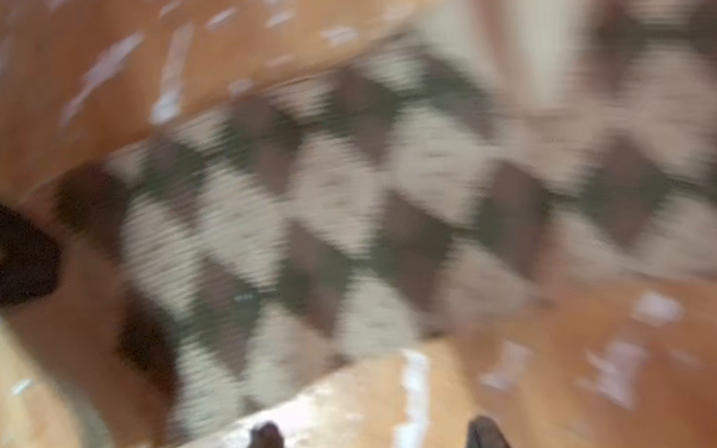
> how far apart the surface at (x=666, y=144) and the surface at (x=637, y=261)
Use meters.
About 0.033 meters.
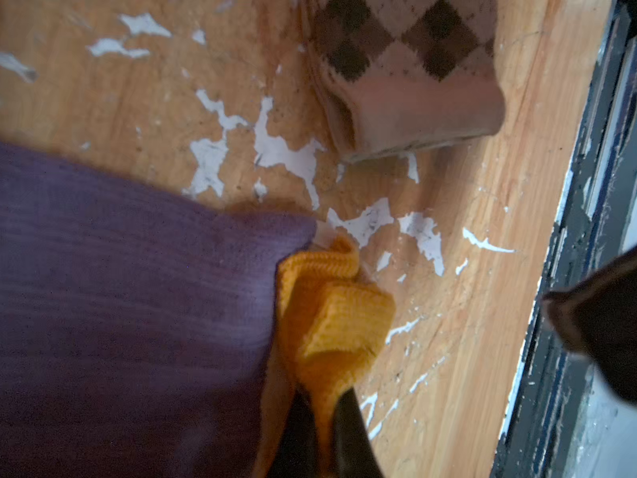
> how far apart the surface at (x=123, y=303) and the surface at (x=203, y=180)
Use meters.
About 0.037 meters.
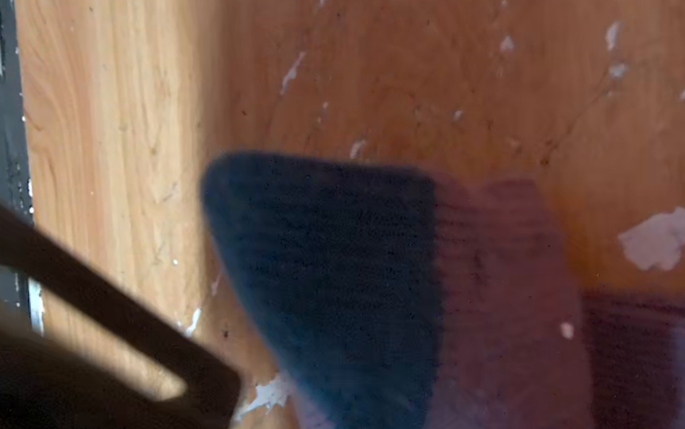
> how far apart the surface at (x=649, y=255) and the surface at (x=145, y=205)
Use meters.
About 0.152 meters.
